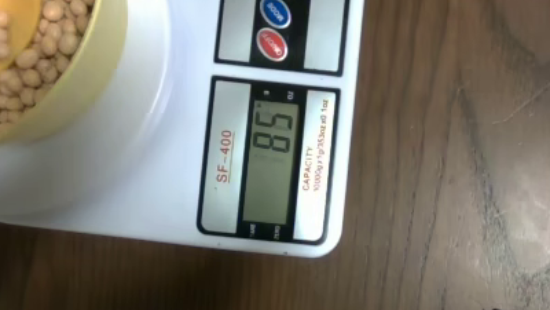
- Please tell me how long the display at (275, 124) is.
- 0.052 meters or so.
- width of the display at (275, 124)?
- Maybe 0.020 meters.
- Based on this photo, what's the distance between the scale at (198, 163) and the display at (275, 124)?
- Just about 0.038 meters.
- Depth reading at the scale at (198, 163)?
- Its depth is about 0.195 meters.
